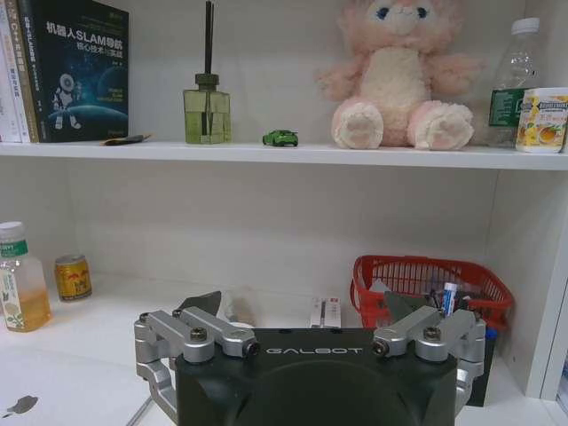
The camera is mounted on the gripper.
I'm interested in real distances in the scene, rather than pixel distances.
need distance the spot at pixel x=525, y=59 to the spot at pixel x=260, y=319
61.8 cm
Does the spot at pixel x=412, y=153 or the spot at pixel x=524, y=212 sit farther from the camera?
the spot at pixel x=524, y=212
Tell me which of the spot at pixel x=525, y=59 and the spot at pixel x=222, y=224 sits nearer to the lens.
the spot at pixel x=525, y=59
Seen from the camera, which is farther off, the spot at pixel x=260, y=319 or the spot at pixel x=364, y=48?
the spot at pixel x=260, y=319
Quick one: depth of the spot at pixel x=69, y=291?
75.3 cm
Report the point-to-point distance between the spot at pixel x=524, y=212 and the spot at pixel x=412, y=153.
24.1 cm
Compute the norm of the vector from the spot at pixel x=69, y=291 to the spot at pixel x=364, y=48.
76.0 cm
